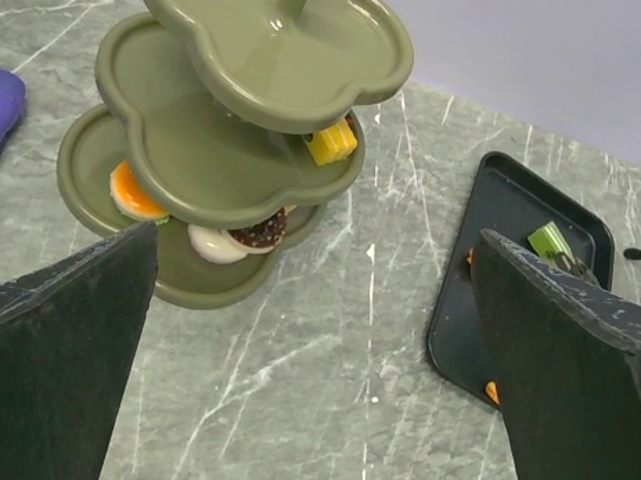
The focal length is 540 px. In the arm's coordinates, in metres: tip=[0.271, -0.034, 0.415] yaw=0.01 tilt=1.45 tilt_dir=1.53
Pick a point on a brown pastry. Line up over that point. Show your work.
Brown pastry: at (263, 235)
Where the gripper would land: (131, 417)
Error right in the picture ≈ 0.081 m
Error up in the picture ≈ 0.158 m
Picture right, in the arm's axes = (cos(yaw), sin(yaw)) = (cos(0.01), sin(0.01)) = (1.000, 0.010)
Picture up, in the arm's axes = (-sin(yaw), cos(yaw)) = (-0.010, 1.000)
Move = error right * picture right + error up * picture up = 0.081 * (1.000, 0.010) + 0.158 * (-0.010, 1.000) = (0.079, 0.159) m
Target = tip + move = (0.271, -0.034) + (0.079, 0.159) = (0.350, 0.125) m
Distance to move = sqrt(0.079^2 + 0.159^2) = 0.178 m
Lined up before moving (within 0.02 m)? 0.178 >= 0.02, so no
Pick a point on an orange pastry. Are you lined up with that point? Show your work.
Orange pastry: at (134, 204)
Where the gripper would land: (131, 417)
Error right in the picture ≈ -0.038 m
Error up in the picture ≈ 0.177 m
Picture right, in the arm's axes = (cos(yaw), sin(yaw)) = (cos(0.01), sin(0.01)) = (1.000, 0.010)
Picture up, in the arm's axes = (-sin(yaw), cos(yaw)) = (-0.010, 1.000)
Move = error right * picture right + error up * picture up = -0.038 * (1.000, 0.010) + 0.177 * (-0.010, 1.000) = (-0.040, 0.177) m
Target = tip + move = (0.271, -0.034) + (-0.040, 0.177) = (0.231, 0.143) m
Distance to move = sqrt((-0.040)^2 + 0.177^2) = 0.181 m
Lined up (within 0.02 m)? 0.181 >= 0.02, so no
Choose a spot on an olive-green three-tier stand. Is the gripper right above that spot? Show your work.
Olive-green three-tier stand: at (260, 39)
Where the gripper would land: (131, 417)
Error right in the picture ≈ 0.010 m
Error up in the picture ≈ 0.210 m
Picture right, in the arm's axes = (cos(yaw), sin(yaw)) = (cos(0.01), sin(0.01)) = (1.000, 0.010)
Picture up, in the arm's axes = (-sin(yaw), cos(yaw)) = (-0.010, 1.000)
Move = error right * picture right + error up * picture up = 0.010 * (1.000, 0.010) + 0.210 * (-0.010, 1.000) = (0.008, 0.210) m
Target = tip + move = (0.271, -0.034) + (0.008, 0.210) = (0.279, 0.176) m
Distance to move = sqrt(0.008^2 + 0.210^2) = 0.210 m
Lined up (within 0.02 m)? 0.210 >= 0.02, so no
